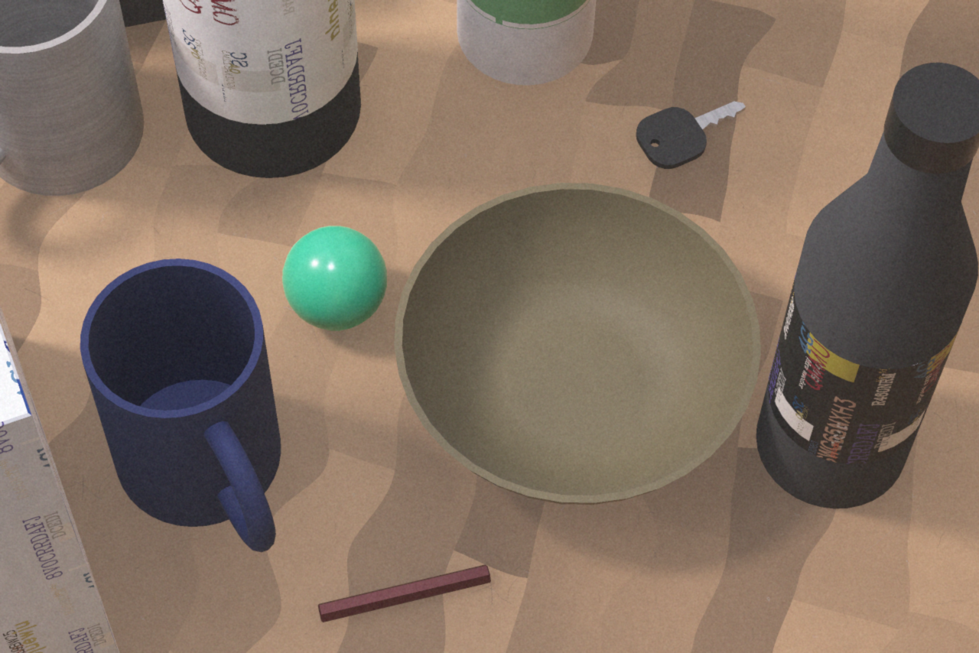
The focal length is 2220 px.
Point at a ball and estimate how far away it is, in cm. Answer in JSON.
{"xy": [334, 277], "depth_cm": 87.0}
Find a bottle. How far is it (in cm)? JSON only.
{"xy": [876, 302], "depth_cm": 73.9}
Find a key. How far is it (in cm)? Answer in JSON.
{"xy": [679, 134], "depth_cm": 94.8}
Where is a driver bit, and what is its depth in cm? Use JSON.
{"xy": [404, 593], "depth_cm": 84.0}
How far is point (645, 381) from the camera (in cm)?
88.9
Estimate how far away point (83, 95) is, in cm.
88.2
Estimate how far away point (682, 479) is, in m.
0.87
